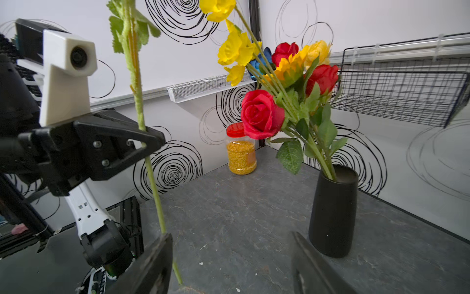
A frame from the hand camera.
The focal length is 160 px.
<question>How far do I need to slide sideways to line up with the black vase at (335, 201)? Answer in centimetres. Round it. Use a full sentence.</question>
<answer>Compared with the fingertips, the black vase at (335, 201) sits off to the side by 22 centimetres to the right.</answer>
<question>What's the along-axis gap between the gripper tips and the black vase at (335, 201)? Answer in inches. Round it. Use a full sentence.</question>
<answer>The forward distance from the fingertips along the gripper's axis to the black vase at (335, 201) is 8 inches.</answer>
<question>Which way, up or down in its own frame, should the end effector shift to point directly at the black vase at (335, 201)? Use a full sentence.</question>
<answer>In the end effector's frame, pointing straight at the black vase at (335, 201) requires the gripper to move down.</answer>
